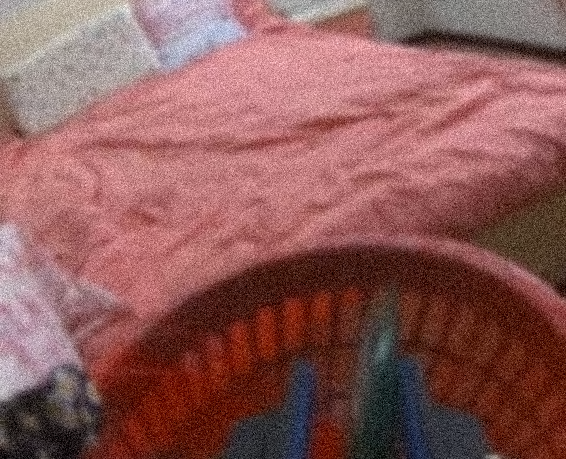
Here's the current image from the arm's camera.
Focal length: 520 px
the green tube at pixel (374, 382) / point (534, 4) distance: 273.8 centimeters
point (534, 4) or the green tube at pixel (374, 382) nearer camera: The green tube at pixel (374, 382)
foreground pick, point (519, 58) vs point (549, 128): Point (549, 128)
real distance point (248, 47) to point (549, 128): 145.9 centimeters
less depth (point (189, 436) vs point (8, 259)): Point (189, 436)
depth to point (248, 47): 204.1 centimeters
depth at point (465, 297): 26.8 centimeters
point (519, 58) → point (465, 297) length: 266.2 centimeters
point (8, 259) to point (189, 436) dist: 27.3 centimeters
